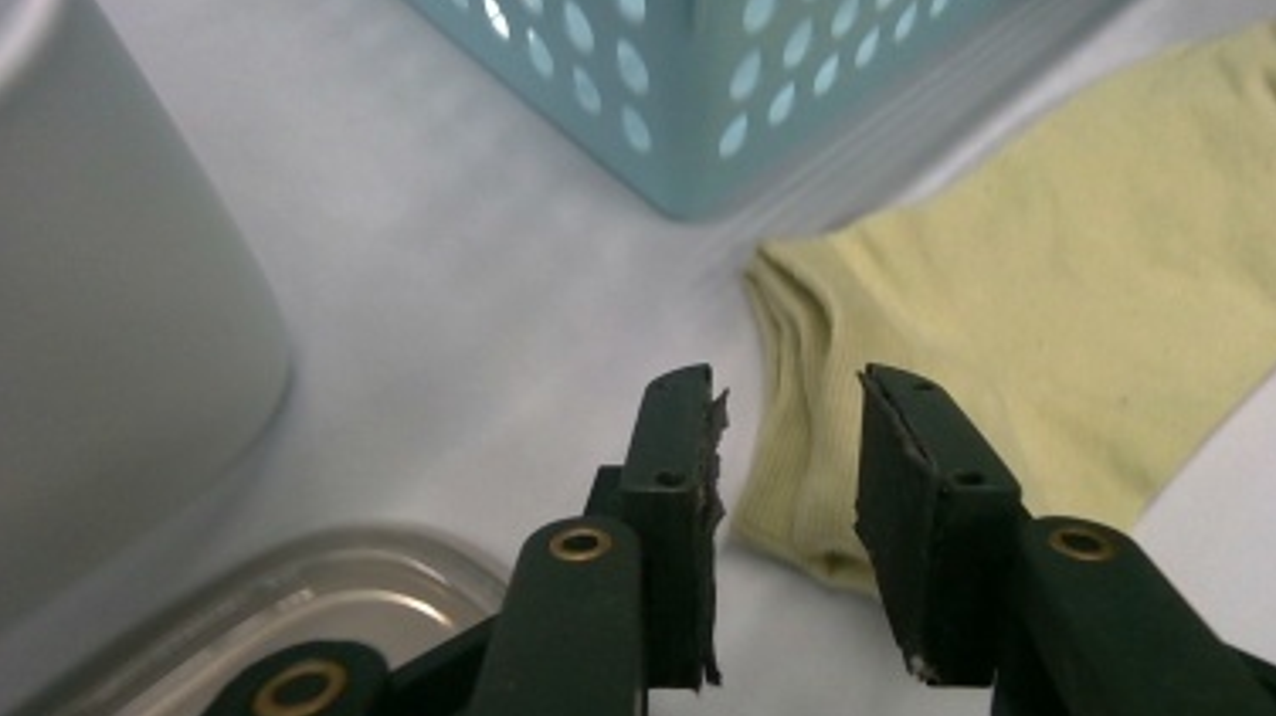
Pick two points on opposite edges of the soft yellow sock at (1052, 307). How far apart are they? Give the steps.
Physical span ≈ 8.6 cm
Endpoints: (985, 168), (1146, 501)
Apparent span = √((1146 - 985)² + (501 - 168)²) = 370 px
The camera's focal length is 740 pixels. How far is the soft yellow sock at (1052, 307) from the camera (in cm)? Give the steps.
Depth = focal length × physical span / apparent span = 740 × 8.6 / 370 = 17.2 cm
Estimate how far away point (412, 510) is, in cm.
13.2
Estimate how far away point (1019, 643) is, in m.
0.067
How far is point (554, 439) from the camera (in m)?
0.141
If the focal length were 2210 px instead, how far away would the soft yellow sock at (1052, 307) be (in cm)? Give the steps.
Depth = focal length × physical span / apparent span = 2210 × 8.6 / 370 = 51.4 cm
